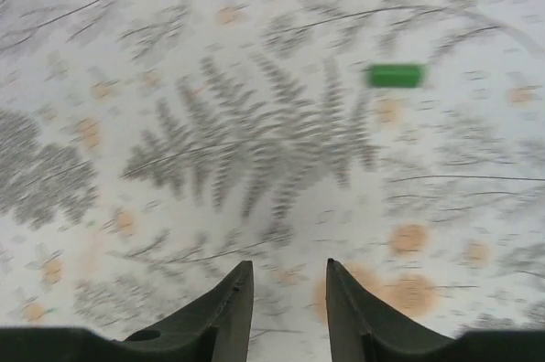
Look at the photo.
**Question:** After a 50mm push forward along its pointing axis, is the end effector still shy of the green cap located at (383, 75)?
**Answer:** Yes

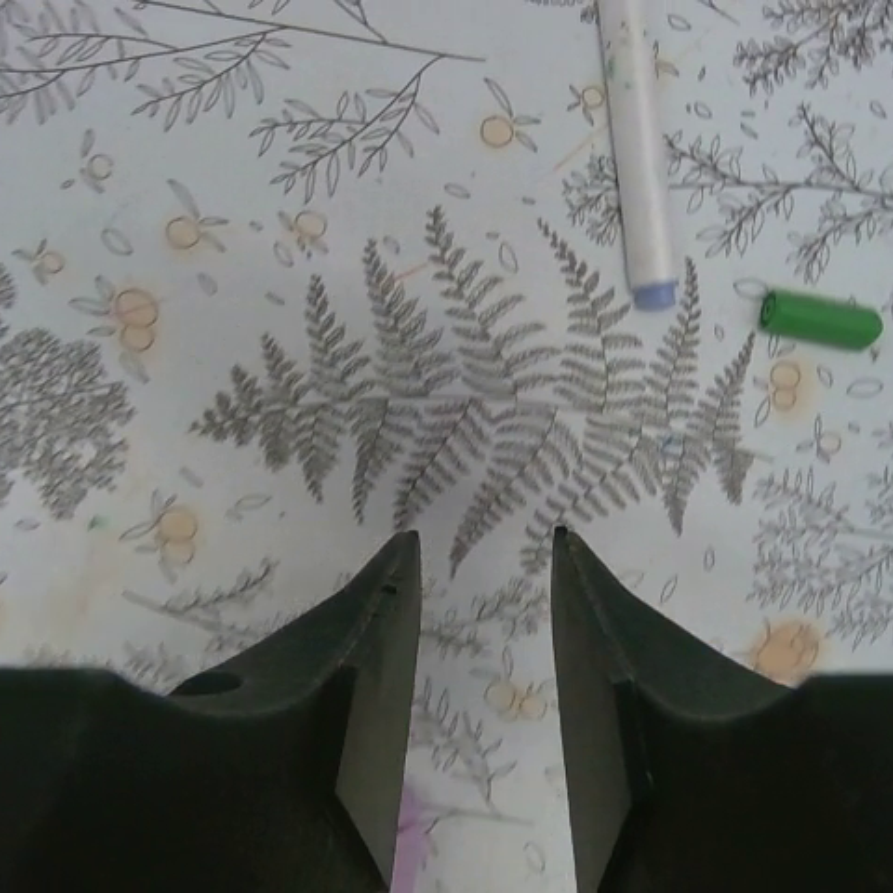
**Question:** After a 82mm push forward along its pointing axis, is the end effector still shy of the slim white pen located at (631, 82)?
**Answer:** Yes

